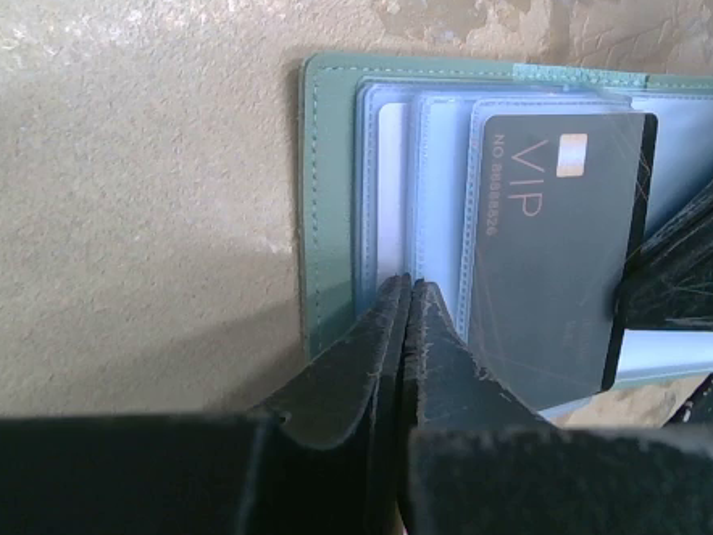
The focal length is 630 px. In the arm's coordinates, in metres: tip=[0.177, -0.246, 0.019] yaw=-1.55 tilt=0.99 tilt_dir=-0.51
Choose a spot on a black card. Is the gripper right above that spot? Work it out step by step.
Black card: at (565, 178)
Going straight down, the gripper lands at: (382, 286)
Error right in the picture ~ 0.038 m
Error up in the picture ~ 0.027 m
Picture right, in the arm's axes = (cos(yaw), sin(yaw)) = (cos(-1.55), sin(-1.55)) = (0.021, -1.000)
Picture up, in the arm's axes = (-sin(yaw), cos(yaw)) = (1.000, 0.021)
Move = error right * picture right + error up * picture up = 0.038 * (0.021, -1.000) + 0.027 * (1.000, 0.021) = (0.028, -0.037) m
Target = tip + move = (0.177, -0.246) + (0.028, -0.037) = (0.205, -0.283) m
Length of the move = sqrt(0.028**2 + (-0.037)**2) = 0.046 m
Lined up (within 0.02 m)? 0.046 >= 0.02, so no
